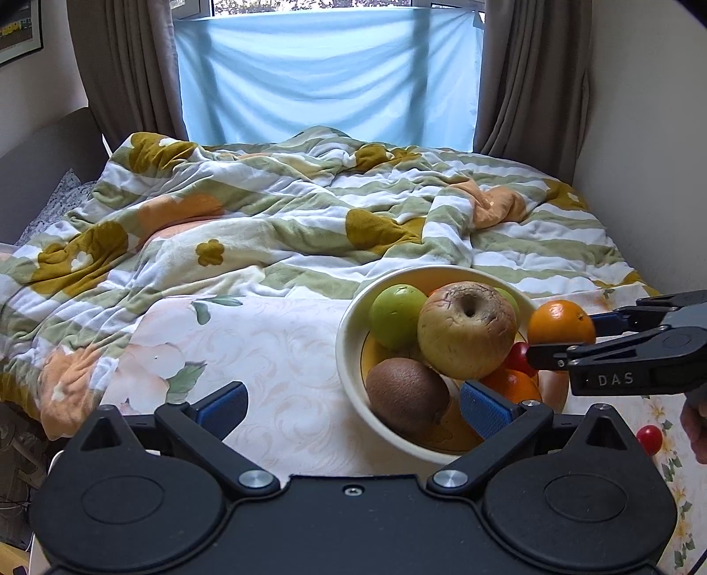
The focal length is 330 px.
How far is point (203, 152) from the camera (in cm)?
80.4
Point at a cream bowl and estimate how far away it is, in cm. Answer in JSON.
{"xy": [349, 327], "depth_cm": 26.7}
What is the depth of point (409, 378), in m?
0.217
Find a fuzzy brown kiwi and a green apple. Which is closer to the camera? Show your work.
Fuzzy brown kiwi: at (407, 394), depth ≈ 21.1 cm
Green apple: at (393, 316), depth ≈ 25.4 cm
Comparison: 21.1 < 25.4
Answer: fuzzy brown kiwi
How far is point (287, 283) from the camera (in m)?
0.611
